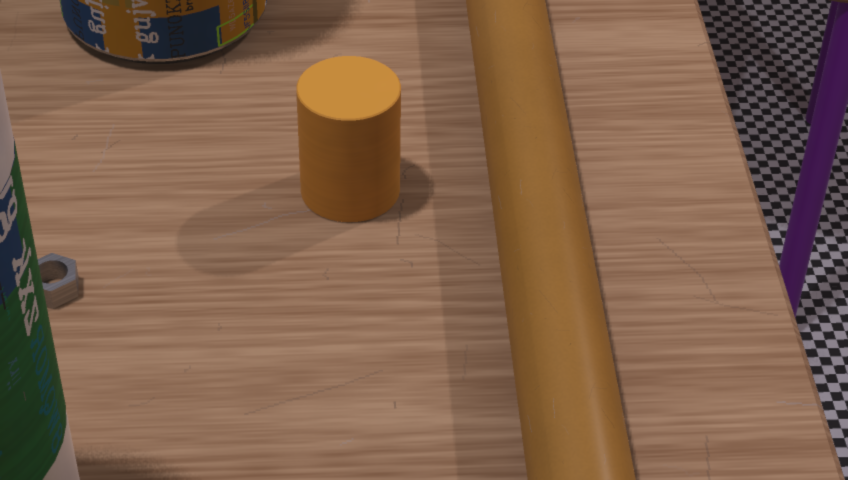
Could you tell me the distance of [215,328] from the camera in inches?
17.22

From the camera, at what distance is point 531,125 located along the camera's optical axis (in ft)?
1.513

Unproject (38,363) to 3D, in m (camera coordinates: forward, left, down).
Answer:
(0.334, 0.077, 0.025)

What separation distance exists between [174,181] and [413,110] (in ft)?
0.251

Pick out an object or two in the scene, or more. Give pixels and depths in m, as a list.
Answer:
- cylinder [349,138]: 0.447 m

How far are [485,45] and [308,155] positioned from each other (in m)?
0.071

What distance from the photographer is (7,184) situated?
0.305 m

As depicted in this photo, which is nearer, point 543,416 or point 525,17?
point 543,416

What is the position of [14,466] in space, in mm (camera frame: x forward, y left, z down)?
(338, 83, 46)

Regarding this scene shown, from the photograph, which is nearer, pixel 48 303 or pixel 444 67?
pixel 48 303

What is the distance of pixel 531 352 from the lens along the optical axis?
1.323 feet

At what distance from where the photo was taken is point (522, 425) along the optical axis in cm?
39.6

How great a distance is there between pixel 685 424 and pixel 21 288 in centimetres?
17.6

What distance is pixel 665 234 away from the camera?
1.533 feet

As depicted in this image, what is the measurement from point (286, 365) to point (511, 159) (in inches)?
3.31

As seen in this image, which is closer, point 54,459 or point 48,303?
point 54,459

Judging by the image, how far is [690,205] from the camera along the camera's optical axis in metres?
0.476

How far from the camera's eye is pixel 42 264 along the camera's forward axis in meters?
0.445
